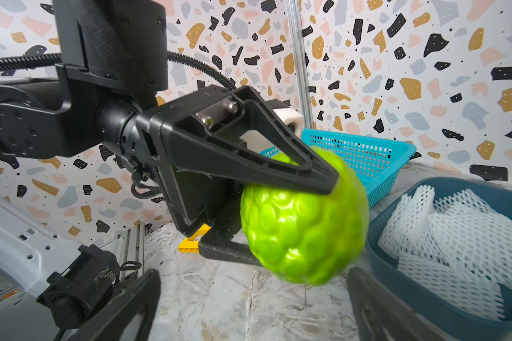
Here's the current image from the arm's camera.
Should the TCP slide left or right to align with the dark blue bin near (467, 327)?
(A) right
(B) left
A
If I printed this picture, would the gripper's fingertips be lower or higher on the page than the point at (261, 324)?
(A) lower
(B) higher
B
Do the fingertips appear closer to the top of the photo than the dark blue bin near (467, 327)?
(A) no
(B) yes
B
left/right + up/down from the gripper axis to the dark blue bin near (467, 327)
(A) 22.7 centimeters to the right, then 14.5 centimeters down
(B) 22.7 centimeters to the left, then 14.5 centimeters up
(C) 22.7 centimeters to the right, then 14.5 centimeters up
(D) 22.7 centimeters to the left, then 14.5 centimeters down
A
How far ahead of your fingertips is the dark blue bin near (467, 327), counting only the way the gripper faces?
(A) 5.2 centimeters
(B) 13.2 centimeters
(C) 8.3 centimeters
A
